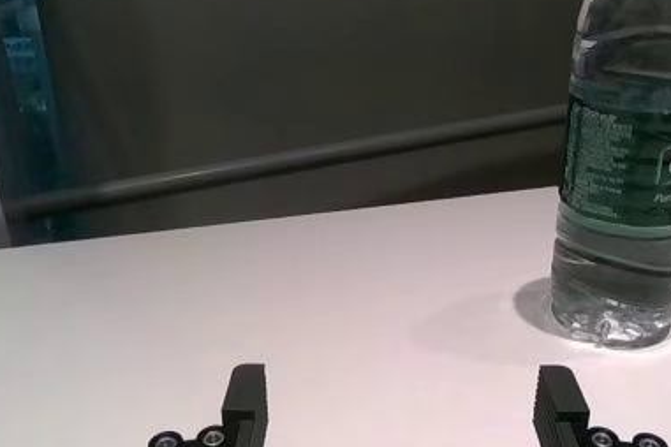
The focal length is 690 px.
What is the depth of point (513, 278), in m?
0.397
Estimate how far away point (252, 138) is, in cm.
89.1
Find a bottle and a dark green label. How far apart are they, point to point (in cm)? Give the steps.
Bottle: pixel (650, 30), depth ≈ 27.7 cm
Dark green label: pixel (631, 168), depth ≈ 29.8 cm
Difference across the image ≈ 5.5 cm
Depth difference = 29.8 − 27.7 = 2.1 cm
Distance = √(difference across the image² + depth difference²) = √(5.5² + 2.1²) = 5.9 cm
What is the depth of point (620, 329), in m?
0.330
